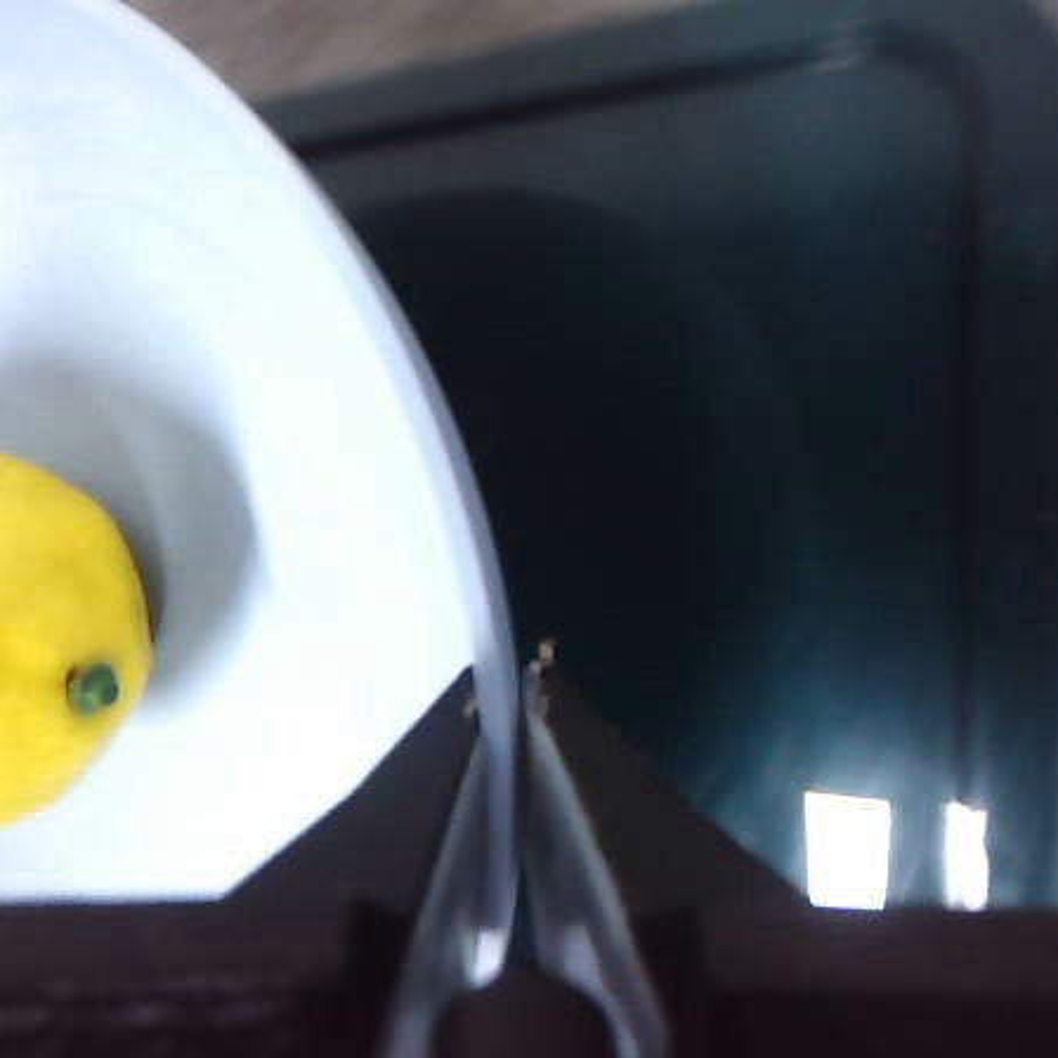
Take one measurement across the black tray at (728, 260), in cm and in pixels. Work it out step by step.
Real size ≈ 11.6 cm
Opposite edges: (653, 19), (833, 789)
Size in the image = √((833 − 653)² + (789 − 19)²) = 791 px
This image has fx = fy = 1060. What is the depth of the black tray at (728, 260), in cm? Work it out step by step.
Depth = focal length × real size / size in the image = 1060 × 11.6 / 791 = 15.5 cm
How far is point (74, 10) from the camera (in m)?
0.139
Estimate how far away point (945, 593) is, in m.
0.145
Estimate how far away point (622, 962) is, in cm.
7.8
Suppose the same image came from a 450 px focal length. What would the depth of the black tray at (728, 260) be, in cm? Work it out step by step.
Depth = focal length × real size / size in the image = 450 × 11.6 / 791 = 6.6 cm
